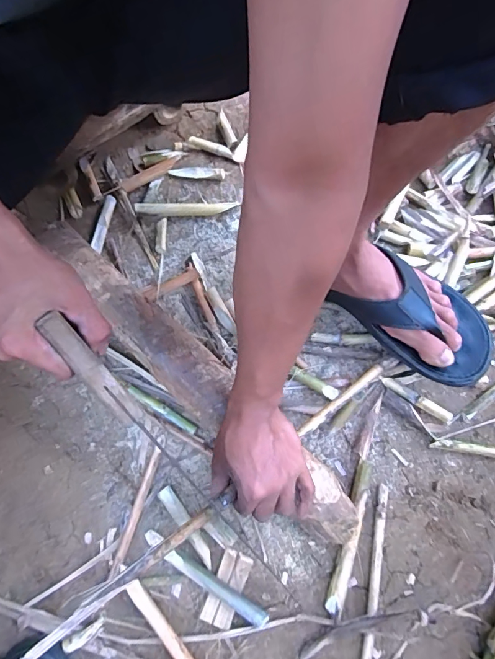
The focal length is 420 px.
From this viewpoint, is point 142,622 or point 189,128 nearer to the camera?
point 142,622

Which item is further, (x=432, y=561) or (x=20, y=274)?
(x=432, y=561)

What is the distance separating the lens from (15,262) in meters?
0.32

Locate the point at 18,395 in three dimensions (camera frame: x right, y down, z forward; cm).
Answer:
(-29.1, 8.5, 53.1)

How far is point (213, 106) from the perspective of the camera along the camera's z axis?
0.62 metres

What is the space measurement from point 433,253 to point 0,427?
60.0 centimetres

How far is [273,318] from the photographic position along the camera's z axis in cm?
32.6

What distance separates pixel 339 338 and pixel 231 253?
0.18 meters

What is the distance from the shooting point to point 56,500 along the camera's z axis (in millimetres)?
501

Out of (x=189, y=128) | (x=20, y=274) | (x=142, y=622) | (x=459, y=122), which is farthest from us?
(x=189, y=128)

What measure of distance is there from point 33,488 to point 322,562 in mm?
358

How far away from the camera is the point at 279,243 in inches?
11.23

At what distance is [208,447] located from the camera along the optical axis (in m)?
0.51

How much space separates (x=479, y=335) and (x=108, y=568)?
51.0 cm

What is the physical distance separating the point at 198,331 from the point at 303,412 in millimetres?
169

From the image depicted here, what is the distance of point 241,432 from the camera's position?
415 mm

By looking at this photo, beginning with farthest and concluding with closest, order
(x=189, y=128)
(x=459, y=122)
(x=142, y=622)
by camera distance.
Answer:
(x=189, y=128)
(x=142, y=622)
(x=459, y=122)

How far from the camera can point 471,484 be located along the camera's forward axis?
1.637 ft

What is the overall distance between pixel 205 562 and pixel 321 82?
48.5 cm

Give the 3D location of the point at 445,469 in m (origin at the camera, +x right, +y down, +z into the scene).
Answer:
(0.240, 0.170, 0.503)

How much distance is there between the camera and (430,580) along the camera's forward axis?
1.560 ft

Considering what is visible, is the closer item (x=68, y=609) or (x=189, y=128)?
(x=68, y=609)

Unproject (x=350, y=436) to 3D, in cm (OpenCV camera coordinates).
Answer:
(12.8, 13.3, 51.6)
